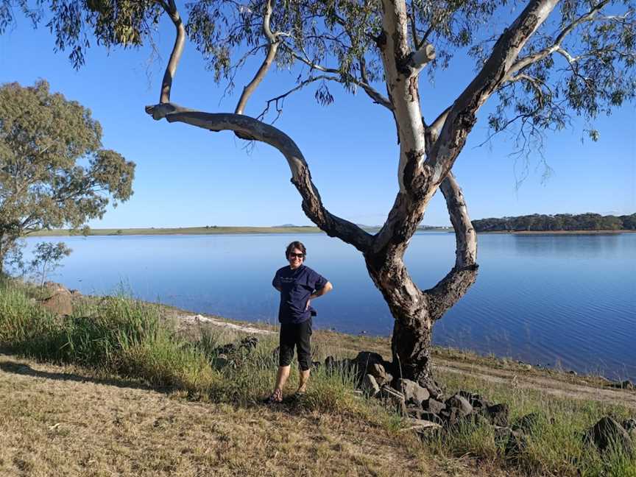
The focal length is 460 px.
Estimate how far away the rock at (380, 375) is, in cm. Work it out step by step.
Endpoints: (371, 364), (389, 384)
True span ≈ 29.8 cm
Apparent span = sqrt((389 - 371)^2 + (384 - 364)^2) = 27 px
Distance = focal length * true span / apparent span = 460 * 29.8 / 27 = 507.7 cm
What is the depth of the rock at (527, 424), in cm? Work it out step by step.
Endpoints: (513, 423), (537, 423)
True span ≈ 19.6 cm
Apparent span = 537 - 513 = 24 px
Distance = focal length * true span / apparent span = 460 * 19.6 / 24 = 375.7 cm
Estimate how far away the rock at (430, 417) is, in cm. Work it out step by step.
Endpoints: (419, 414), (442, 421)
True span ≈ 20.9 cm
Apparent span = sqrt((442 - 419)^2 + (421 - 414)^2) = 24 px
Distance = focal length * true span / apparent span = 460 * 20.9 / 24 = 400.6 cm
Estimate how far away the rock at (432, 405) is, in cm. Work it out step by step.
Endpoints: (423, 401), (443, 409)
True span ≈ 21.1 cm
Apparent span = sqrt((443 - 423)^2 + (409 - 401)^2) = 22 px
Distance = focal length * true span / apparent span = 460 * 21.1 / 22 = 441.2 cm
